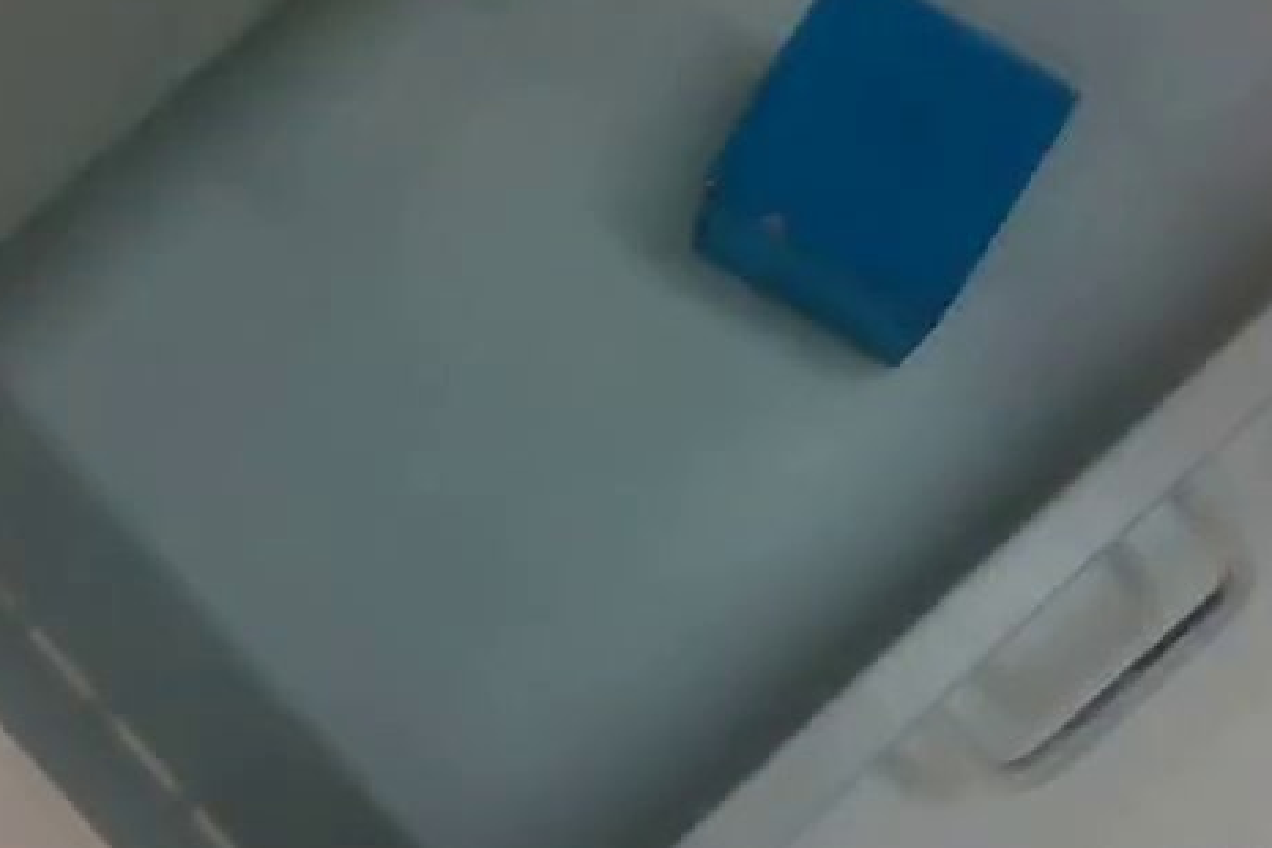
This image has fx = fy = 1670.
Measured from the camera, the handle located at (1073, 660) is 0.34 m away.
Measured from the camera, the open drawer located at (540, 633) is 0.34 m away.
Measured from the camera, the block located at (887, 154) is 0.31 m away.
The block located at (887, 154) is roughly 0.05 m across.
